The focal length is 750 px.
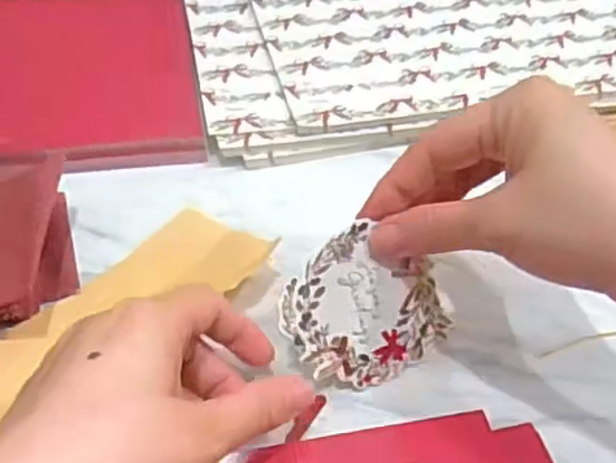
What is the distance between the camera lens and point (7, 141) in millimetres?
546

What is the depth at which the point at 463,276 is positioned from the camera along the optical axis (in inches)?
15.26

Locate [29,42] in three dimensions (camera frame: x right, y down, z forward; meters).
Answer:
(-0.201, -0.134, 0.550)

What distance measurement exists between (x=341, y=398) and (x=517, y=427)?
7.9cm

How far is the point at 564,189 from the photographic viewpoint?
0.274m

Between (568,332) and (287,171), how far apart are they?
178 mm

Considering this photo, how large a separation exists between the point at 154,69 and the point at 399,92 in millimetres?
220

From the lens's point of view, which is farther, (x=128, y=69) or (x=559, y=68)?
(x=128, y=69)

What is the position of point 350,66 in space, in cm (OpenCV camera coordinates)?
(2.6, -10.1, 48.4)

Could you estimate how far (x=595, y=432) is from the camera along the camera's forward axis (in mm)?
327

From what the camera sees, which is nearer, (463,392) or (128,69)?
(463,392)

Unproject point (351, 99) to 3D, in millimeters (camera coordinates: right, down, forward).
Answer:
(25, -77, 461)

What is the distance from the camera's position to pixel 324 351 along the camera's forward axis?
32.6cm

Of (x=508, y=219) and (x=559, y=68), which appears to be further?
(x=559, y=68)

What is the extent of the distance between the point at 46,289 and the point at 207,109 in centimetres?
15.2

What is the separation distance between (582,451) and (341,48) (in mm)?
295

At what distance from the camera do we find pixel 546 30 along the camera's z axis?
0.522 m

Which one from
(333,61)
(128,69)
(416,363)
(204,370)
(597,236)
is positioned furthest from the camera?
(128,69)

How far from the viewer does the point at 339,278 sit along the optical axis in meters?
0.327

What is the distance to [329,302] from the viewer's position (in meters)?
0.325

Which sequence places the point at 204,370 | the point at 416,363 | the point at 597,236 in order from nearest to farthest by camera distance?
the point at 597,236 < the point at 204,370 < the point at 416,363

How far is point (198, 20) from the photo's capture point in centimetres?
52.9

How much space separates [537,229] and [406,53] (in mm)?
246
